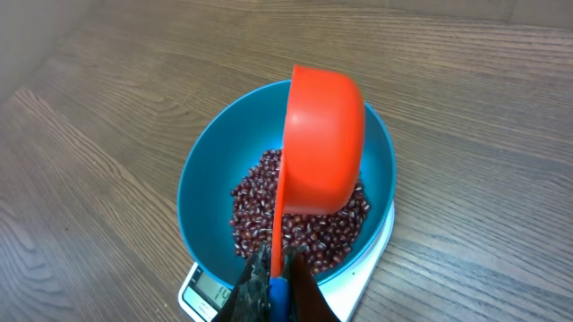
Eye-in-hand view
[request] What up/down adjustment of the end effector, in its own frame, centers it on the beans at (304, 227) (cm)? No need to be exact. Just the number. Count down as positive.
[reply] 7
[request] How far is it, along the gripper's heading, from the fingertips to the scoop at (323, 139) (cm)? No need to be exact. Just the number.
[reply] 1
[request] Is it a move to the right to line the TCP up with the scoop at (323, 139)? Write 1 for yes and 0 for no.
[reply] 1
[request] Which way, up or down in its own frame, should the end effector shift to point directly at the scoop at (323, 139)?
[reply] up
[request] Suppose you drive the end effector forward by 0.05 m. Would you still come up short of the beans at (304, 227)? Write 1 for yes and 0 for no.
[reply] 1
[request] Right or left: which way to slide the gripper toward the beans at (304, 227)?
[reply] right
